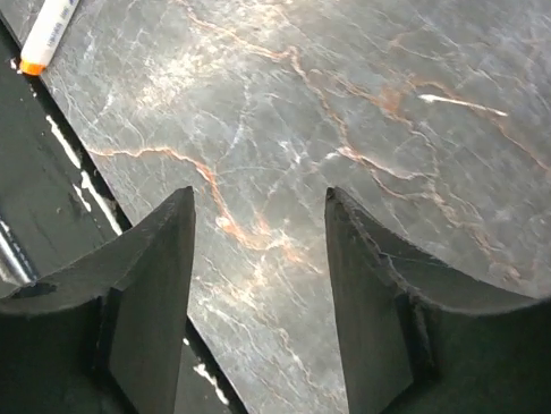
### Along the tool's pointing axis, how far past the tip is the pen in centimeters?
around 10.1 centimetres

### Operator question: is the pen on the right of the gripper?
no

